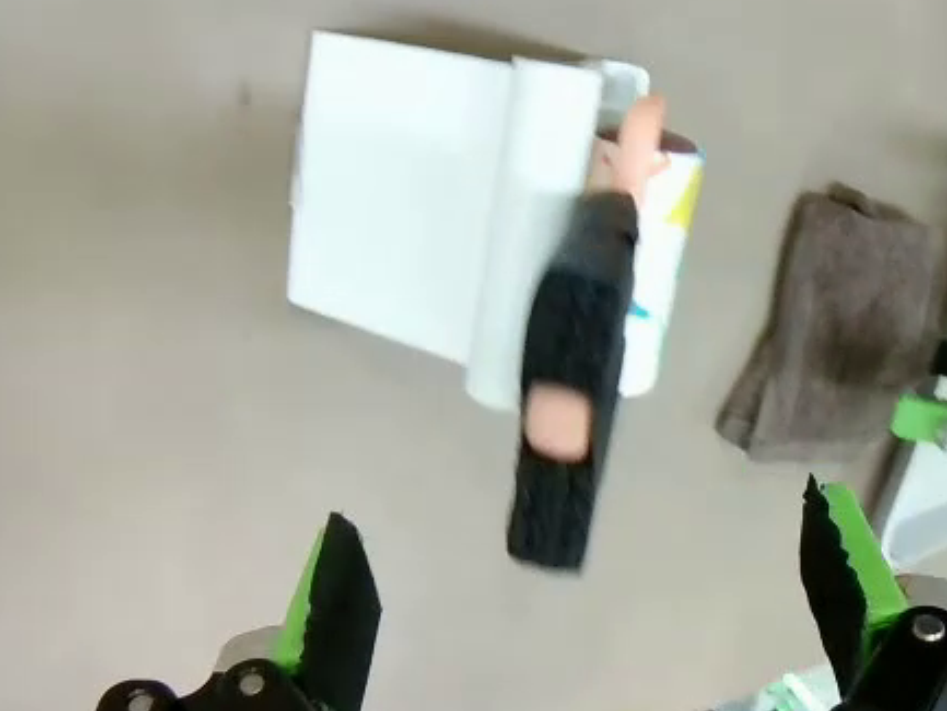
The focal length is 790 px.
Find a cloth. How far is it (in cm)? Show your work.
Pixel: (851, 333)
Opposite edges: (799, 460), (891, 207)
Apparent size = sqrt((891 - 799)^2 + (460 - 207)^2) = 269 px
True size: about 15.9 cm
Depth = focal length * true size / apparent size = 790 * 15.9 / 269 = 46.7 cm
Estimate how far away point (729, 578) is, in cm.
51.4
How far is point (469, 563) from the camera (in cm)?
38.8
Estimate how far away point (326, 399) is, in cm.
31.4
